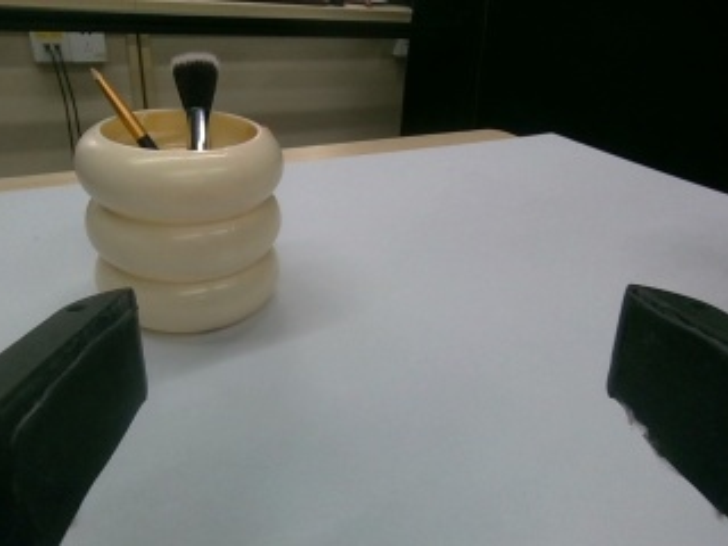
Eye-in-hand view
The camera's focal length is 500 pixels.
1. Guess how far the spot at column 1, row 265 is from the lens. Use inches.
11.6 in.
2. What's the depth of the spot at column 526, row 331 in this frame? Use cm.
30.5 cm.
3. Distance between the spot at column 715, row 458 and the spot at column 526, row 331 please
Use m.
0.235 m.
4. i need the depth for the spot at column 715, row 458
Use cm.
7.5 cm.
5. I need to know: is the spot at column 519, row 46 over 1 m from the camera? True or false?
True.
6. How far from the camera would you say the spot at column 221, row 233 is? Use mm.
237 mm.
